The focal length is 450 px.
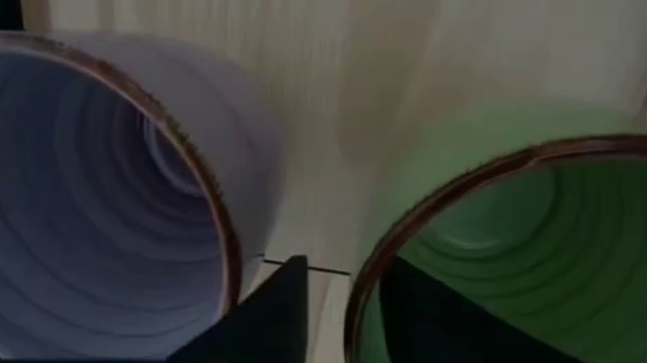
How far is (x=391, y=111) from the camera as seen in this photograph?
17.4 centimetres

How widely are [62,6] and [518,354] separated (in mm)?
244

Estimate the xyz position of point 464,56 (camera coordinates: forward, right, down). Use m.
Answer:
(0.162, 0.050, -0.044)

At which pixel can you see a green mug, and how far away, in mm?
(528,267), 162 mm

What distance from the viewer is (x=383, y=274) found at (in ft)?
0.32

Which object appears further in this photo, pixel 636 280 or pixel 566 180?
pixel 566 180

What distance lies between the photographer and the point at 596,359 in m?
0.12

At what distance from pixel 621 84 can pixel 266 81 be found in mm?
127

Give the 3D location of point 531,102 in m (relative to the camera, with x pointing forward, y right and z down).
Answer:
(0.165, 0.076, -0.029)

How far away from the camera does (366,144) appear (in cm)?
18.0

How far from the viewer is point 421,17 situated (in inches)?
6.30

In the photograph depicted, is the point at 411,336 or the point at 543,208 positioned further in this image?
the point at 543,208

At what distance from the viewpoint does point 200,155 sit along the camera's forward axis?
83 millimetres

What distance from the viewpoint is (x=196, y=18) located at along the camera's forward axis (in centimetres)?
17.0

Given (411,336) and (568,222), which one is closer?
(411,336)

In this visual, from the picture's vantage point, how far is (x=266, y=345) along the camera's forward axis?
0.207ft

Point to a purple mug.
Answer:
(50,213)

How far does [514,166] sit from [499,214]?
10.2 cm

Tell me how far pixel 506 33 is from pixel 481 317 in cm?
11.7
